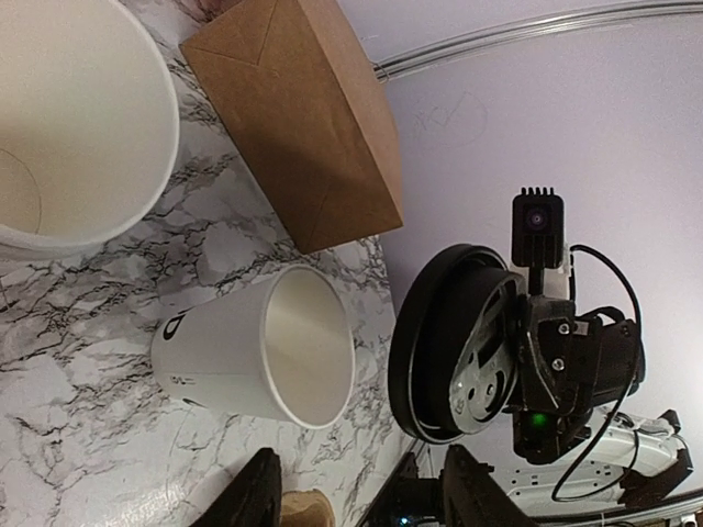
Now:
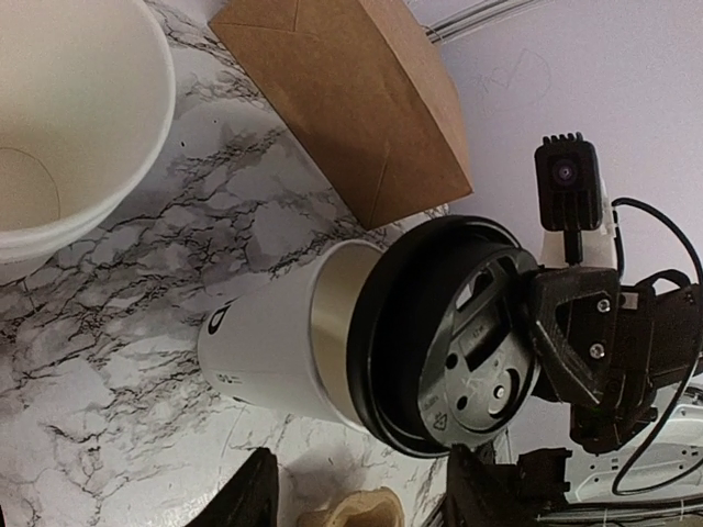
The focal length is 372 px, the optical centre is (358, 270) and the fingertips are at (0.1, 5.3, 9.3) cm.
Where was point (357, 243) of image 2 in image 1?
[302, 266]
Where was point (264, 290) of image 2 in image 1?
[216, 302]
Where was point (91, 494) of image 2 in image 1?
[52, 486]
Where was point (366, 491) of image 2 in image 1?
[300, 491]
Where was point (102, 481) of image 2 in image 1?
[62, 474]
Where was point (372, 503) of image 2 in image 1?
[306, 503]
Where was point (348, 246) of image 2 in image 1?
[295, 269]
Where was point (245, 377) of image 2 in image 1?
[199, 378]
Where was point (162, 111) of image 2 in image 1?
[167, 147]
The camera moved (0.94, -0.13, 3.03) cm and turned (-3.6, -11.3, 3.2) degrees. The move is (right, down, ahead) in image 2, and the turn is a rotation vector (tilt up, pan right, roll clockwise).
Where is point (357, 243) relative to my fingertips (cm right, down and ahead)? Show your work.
Same point in image 1: (302, 266)
Lens distortion: small
With the camera's turn undone = (302, 266) rotated by (3.6, 11.3, -3.2) degrees = (375, 244)
Parallax in x = 375 − 357 = 18 px
Pixels from centre = 375 − 358 = 17 px
Depth = (focal length × move right − pixels from centre × move ahead) ÷ parallax = (372 × 0.94 − 17 × 3.03) ÷ 18 = (349.68 − 51.51) ÷ 18 = 298.17 ÷ 18 = 16.6 cm
Right of the camera = (x − centre x) × depth ÷ focal length = (357 − 358) × 16.6 ÷ 372 = 0.0 cm
Down from the camera = (y − centre y) × depth ÷ focal length = (243 − 270) × 16.6 ÷ 372 = -1.2 cm
Offset = (right, down, depth) − fingertips = (0.0, -1.2, 16.6) − (0.1, 5.3, 9.3) = (-0.1, -6.5, 7.3) cm
Between the fingers? no
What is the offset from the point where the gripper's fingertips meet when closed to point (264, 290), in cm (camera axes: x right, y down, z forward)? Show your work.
Same point in image 1: (216, 302)
Lens distortion: too large to triangulate
Depth by eye ≈ 17.2 cm
Right of the camera ≈ -4.5 cm
Down from the camera ≈ 0.9 cm
Offset = (right, down, depth) − fingertips = (-4.5, 0.9, 17.2) − (0.1, 5.3, 9.3) = (-4.6, -4.4, 7.9) cm
Between the fingers? no
